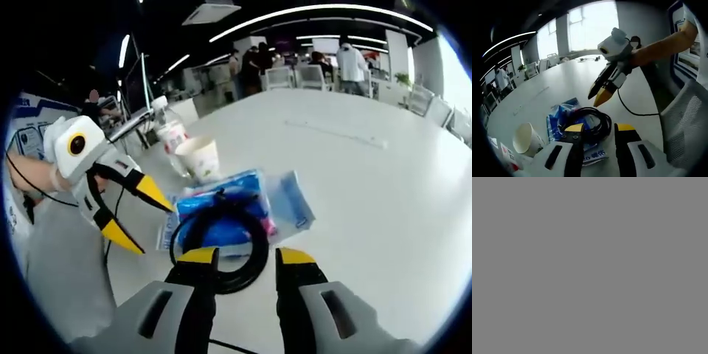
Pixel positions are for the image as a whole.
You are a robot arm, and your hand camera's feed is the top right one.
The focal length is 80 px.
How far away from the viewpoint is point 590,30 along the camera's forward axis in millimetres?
1858

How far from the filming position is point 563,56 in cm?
229.6

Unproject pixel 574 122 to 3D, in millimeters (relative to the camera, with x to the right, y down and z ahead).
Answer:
(-59, 83, 186)

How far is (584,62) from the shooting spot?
3.110 ft

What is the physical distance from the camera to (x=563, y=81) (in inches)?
18.72

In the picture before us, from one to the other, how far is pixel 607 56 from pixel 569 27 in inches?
115.91

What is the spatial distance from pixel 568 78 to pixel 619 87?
430 millimetres

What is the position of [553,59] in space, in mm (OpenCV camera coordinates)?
(-1257, -889, 1879)

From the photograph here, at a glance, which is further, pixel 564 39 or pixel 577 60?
pixel 564 39

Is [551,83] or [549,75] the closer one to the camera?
[551,83]

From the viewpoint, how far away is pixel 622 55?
16.2cm

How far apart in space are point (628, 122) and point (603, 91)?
0.12 m

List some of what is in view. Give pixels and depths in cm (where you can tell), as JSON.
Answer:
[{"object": "blue plastic packet", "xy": [556, 118], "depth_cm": 17.6}, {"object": "white table", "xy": [564, 77], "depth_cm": 53.4}, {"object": "grey mesh chair", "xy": [686, 121]}, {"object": "black coiled cable", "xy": [606, 119]}, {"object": "red-labelled bottle", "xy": [507, 155]}, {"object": "white paper cup", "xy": [527, 138]}]

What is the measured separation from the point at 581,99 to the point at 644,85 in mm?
329

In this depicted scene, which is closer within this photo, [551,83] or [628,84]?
[628,84]

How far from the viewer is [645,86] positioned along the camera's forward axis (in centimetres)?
34.8

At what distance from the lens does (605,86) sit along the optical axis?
0.17 metres

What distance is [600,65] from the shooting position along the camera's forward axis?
75.1cm
